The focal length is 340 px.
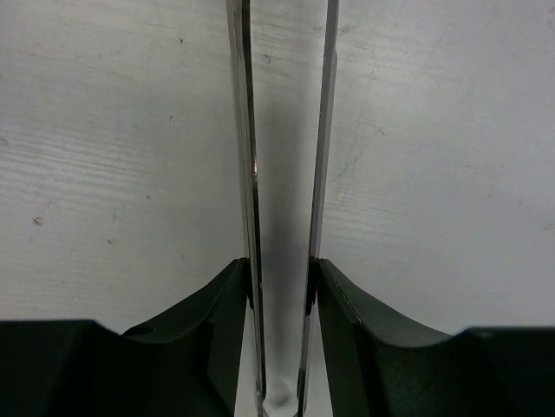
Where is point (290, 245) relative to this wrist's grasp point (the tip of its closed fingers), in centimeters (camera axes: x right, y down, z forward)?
(0.4, -0.3, 1.5)

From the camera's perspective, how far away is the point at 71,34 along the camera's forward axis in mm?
130

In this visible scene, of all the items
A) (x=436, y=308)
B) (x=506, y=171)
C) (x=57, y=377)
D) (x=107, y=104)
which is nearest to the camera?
(x=57, y=377)

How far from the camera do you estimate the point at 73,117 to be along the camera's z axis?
13.8 cm

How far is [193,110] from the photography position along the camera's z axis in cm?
14.2

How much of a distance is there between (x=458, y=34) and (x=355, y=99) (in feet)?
0.17

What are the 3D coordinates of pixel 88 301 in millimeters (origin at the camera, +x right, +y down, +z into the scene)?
(-95, 42, 164)

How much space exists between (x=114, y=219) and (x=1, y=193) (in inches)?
1.87

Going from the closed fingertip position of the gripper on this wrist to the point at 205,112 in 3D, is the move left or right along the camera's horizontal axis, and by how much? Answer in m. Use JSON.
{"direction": "left", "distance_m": 0.032}

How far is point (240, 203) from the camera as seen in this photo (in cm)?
15.6

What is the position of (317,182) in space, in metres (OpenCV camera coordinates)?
(0.015, -0.014, 0.156)

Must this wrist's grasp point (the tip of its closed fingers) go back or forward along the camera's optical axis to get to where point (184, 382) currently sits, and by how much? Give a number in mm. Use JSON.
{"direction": "back", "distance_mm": 92}

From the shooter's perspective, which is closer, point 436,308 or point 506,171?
point 506,171

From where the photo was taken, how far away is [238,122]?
145mm

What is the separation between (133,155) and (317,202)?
0.273 ft

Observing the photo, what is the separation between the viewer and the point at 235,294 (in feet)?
0.36

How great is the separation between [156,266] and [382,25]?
14.5 cm

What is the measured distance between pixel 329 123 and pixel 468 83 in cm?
6.4

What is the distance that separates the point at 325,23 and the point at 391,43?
0.03 meters

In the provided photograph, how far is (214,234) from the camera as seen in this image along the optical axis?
15.9 centimetres

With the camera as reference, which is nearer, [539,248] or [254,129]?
[254,129]

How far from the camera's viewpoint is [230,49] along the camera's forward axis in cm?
13.6

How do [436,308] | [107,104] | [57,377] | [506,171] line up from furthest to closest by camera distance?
[436,308] > [506,171] > [107,104] > [57,377]

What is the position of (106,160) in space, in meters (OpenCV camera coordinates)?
(-0.076, -0.023, 0.145)

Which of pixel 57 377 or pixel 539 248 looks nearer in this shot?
pixel 57 377

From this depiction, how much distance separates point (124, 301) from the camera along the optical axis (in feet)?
0.54

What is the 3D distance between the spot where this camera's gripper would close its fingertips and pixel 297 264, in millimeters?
21
